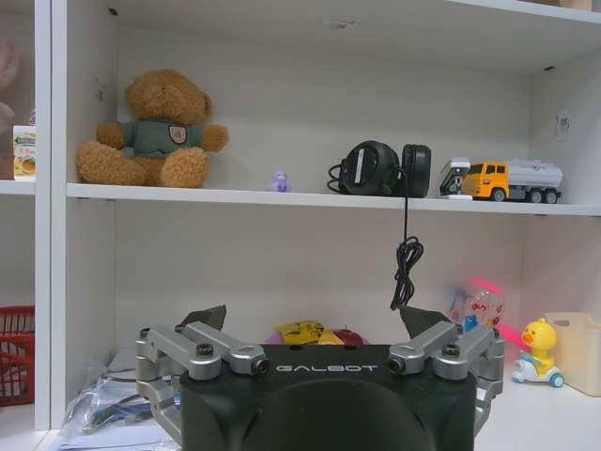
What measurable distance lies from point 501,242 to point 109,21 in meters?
0.978

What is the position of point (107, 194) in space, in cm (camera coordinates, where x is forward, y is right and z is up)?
(50.9, -26.1, 4.8)

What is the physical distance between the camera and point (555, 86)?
2.752 ft

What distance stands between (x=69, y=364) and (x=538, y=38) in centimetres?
99.6

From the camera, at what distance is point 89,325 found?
0.604 meters

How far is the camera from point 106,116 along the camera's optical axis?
2.178ft

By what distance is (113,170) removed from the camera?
0.547 m

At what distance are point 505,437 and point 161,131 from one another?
736mm

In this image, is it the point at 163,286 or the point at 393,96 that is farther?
the point at 393,96

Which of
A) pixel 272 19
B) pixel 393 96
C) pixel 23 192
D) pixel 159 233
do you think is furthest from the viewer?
pixel 393 96

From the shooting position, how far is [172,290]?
76.8cm

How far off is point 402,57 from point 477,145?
27.8cm

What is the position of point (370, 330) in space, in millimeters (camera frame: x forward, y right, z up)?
(856, 175, -238)

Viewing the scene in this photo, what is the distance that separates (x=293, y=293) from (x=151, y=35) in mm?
608

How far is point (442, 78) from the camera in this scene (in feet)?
2.807

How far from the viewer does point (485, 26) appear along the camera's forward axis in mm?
671

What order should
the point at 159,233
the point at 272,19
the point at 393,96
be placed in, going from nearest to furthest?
the point at 272,19, the point at 159,233, the point at 393,96

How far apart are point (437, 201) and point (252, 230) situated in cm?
37.7

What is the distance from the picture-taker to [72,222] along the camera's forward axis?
20.81 inches

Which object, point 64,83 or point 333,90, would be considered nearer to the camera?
point 64,83

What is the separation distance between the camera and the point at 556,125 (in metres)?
0.833

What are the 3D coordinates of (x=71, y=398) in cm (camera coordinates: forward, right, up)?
(54.0, -33.1, -25.3)

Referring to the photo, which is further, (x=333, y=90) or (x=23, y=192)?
(x=333, y=90)
